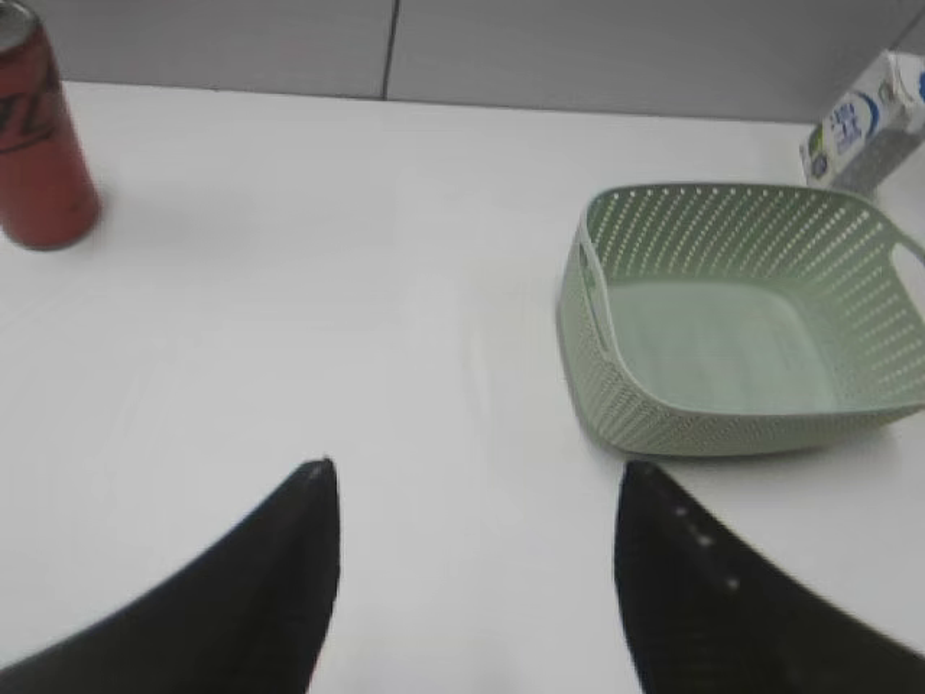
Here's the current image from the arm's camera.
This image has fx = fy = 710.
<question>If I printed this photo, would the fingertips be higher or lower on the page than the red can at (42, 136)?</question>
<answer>lower</answer>
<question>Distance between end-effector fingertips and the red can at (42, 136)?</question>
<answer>roughly 33.3 centimeters</answer>
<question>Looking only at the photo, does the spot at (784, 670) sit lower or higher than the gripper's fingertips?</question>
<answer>lower</answer>
